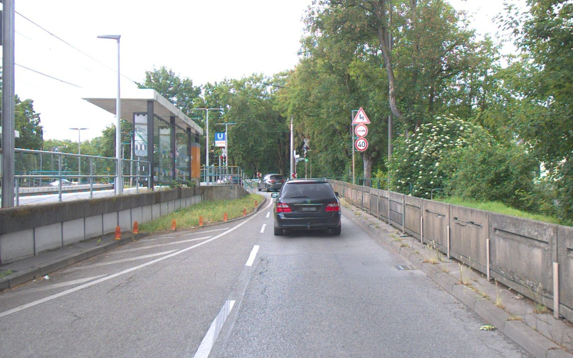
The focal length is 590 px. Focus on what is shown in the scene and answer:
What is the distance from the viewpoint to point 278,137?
3057 inches

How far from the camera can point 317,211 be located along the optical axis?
1442 cm

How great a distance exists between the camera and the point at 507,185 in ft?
67.7

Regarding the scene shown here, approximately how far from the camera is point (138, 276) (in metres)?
9.24

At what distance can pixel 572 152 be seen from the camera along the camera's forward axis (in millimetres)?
12032

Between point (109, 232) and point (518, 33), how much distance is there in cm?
1026

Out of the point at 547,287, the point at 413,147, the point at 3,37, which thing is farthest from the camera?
the point at 413,147

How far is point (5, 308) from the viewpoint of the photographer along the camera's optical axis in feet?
23.3

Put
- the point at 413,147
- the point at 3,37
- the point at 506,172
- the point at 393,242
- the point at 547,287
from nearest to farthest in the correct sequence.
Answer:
the point at 547,287, the point at 3,37, the point at 393,242, the point at 506,172, the point at 413,147

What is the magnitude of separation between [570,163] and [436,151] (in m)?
14.8

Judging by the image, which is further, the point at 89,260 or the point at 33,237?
the point at 89,260

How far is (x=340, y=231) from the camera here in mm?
15182

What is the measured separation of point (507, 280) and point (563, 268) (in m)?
1.66

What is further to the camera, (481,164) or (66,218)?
(481,164)

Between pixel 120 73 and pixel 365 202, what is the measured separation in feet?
35.1

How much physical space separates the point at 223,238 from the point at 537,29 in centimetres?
861

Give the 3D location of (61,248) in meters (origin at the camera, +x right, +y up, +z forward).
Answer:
(-4.22, -1.23, 11.24)

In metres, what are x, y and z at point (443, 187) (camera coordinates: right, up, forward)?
(7.08, -0.38, 26.28)

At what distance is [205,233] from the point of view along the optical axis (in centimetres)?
1646

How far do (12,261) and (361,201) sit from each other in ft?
51.5

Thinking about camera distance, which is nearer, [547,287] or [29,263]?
[547,287]

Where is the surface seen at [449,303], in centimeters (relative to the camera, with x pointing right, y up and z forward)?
(205, -150, 731)

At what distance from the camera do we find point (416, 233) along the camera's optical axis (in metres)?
13.2
